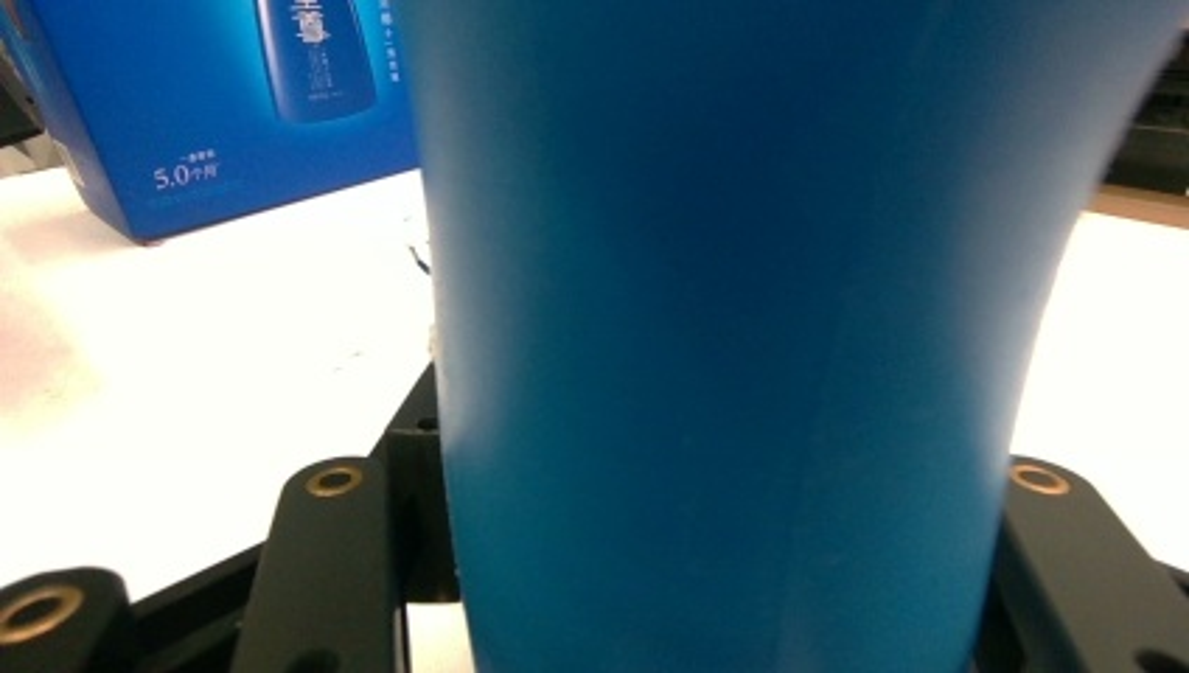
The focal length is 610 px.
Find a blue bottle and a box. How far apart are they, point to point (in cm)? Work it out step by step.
Blue bottle: at (315, 49), depth ~ 36.1 cm
Box: at (225, 105), depth ~ 33.6 cm
Offset in the image plane ~ 5.8 cm
Depth offset = 36.1 - 33.6 = 2.5 cm
Total distance = sqrt(offset in the image plane**2 + depth offset**2) = sqrt(5.8**2 + 2.5**2) = 6.3 cm
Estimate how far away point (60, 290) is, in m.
0.29
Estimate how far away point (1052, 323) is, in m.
0.24
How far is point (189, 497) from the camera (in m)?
0.17
